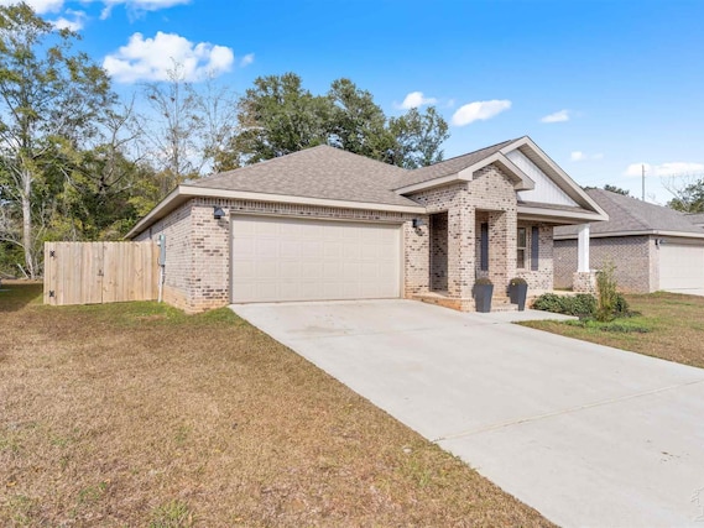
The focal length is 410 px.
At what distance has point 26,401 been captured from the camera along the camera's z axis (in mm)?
4225

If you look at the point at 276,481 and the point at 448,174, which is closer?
the point at 276,481

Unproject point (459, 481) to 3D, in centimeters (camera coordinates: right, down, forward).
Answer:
(75, 151, 280)

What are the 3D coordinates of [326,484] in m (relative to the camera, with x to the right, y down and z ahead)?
(-0.17, 1.50, 2.77)

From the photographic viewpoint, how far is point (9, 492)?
2.64m

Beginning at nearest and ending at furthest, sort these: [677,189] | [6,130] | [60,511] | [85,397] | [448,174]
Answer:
[60,511] < [85,397] < [448,174] < [6,130] < [677,189]

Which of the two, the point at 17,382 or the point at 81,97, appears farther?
the point at 81,97

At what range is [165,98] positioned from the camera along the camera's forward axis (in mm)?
25921

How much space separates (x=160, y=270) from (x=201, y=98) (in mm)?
17575

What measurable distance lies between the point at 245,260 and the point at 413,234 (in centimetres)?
473

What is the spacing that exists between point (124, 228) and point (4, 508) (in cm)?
2619

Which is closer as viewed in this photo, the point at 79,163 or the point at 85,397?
the point at 85,397

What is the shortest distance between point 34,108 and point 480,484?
30645mm

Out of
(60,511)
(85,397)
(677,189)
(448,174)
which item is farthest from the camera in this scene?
(677,189)

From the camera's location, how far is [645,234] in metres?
17.9

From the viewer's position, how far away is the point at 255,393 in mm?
4487

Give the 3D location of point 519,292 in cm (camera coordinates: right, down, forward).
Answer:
(465, 79, 1118)

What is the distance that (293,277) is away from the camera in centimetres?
1037

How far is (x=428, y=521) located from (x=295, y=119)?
96.0 ft

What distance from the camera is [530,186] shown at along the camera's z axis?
447 inches

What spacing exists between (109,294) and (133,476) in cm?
1129

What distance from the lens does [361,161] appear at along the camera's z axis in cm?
1489

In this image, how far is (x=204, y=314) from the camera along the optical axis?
9.03 meters
